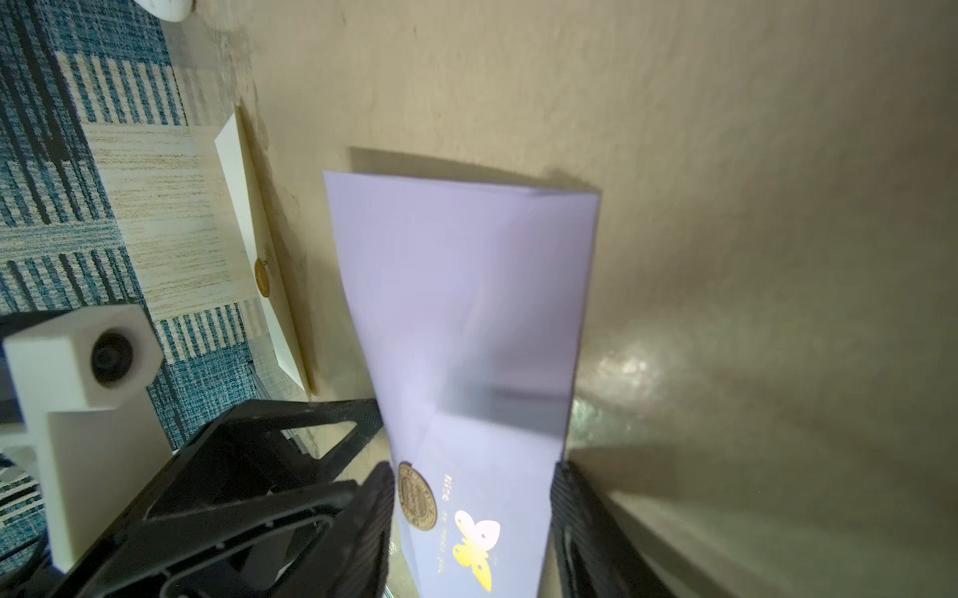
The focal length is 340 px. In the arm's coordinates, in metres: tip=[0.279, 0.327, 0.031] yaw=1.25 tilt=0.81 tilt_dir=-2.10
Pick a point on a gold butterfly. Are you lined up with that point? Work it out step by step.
Gold butterfly: pixel (480, 532)
Where the gripper would land if lowered straight down: (513, 455)
Error right in the image ≈ -0.016 m
Error up in the image ≈ -0.046 m
Image right, in the arm's axes = (cos(yaw), sin(yaw)) = (cos(1.25), sin(1.25)) = (0.315, 0.949)
Image up, in the arm's axes = (-sin(yaw), cos(yaw)) = (-0.949, 0.315)
Move = error right · image right + error up · image up = -0.016 · (0.315, 0.949) + (-0.046) · (-0.949, 0.315) = (0.039, -0.030) m
New position = tip + move = (0.279, 0.327) + (0.039, -0.030) = (0.318, 0.297) m
Length of the move = √(0.039² + (-0.030)²) = 0.049 m
Lined up (within 0.02 m)? 0.049 ≥ 0.02, so no
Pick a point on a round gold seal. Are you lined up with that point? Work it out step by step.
Round gold seal: pixel (417, 501)
Where the gripper would land if lowered straight down: (513, 455)
Error right in the image ≈ -0.057 m
Error up in the image ≈ -0.062 m
Image right, in the arm's axes = (cos(yaw), sin(yaw)) = (cos(1.25), sin(1.25)) = (0.315, 0.949)
Image up, in the arm's axes = (-sin(yaw), cos(yaw)) = (-0.949, 0.315)
Move = error right · image right + error up · image up = -0.057 · (0.315, 0.949) + (-0.062) · (-0.949, 0.315) = (0.041, -0.074) m
New position = tip + move = (0.279, 0.327) + (0.041, -0.074) = (0.320, 0.253) m
Length of the move = √(0.041² + (-0.074)²) = 0.085 m
Lined up (within 0.02 m)? 0.085 ≥ 0.02, so no
